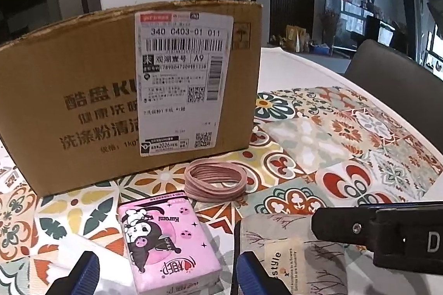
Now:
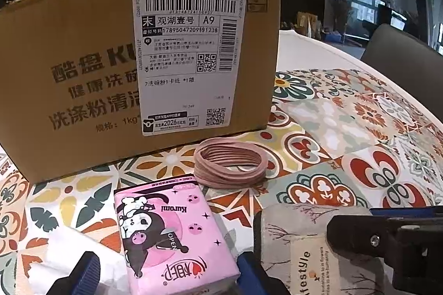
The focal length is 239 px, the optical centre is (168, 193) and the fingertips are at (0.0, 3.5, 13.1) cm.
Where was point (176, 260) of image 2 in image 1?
[171, 259]
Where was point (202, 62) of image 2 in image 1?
[192, 94]
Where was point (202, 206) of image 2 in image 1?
[191, 217]
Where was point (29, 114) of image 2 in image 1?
[42, 136]
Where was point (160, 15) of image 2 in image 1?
[158, 55]
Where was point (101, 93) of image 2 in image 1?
[106, 119]
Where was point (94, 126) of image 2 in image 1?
[98, 148]
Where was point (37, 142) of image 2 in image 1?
[48, 160]
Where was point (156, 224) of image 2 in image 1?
[155, 231]
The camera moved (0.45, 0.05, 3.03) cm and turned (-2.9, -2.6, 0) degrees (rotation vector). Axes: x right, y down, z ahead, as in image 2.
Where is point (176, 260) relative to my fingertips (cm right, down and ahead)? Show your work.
Same point in image 1: (171, 259)
Lens distortion: small
Without the rotation = (171, 259) rotated by (2.9, 2.6, 0) degrees = (182, 246)
Disparity in y = 246 - 260 = -14 px
Pixels from centre = 246 - 193 = 53 px
Depth = (focal length * move down - pixels from centre * move ahead) / disparity = (239 * 0.05 - 53 * 3.03) / (-14) = (11.95 - 160.59) / (-14) = -148.64 / (-14) = 10.6 cm
Right of the camera = (x - centre x) * depth / focal length = (176 - 168) * 10.6 / 239 = 0.4 cm
Down from the camera = (y - centre y) * depth / focal length = (260 - 193) * 10.6 / 239 = 3.0 cm
Offset = (right, down, depth) - fingertips = (0.4, 3.0, 10.6) - (0.0, 3.5, 13.1) = (0.4, -0.5, -2.5) cm
Would the fingertips close on that exact spot? maybe
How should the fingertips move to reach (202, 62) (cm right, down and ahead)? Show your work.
Same point in image 1: (192, 94)
Lens distortion: too large to triangulate
Depth: about 14.3 cm
Right of the camera: about 2.3 cm
Down from the camera: about -8.9 cm
Offset = (right, down, depth) - fingertips = (2.3, -8.9, 14.3) - (0.0, 3.5, 13.1) = (2.3, -12.4, 1.2) cm
Would the fingertips close on that exact spot? no
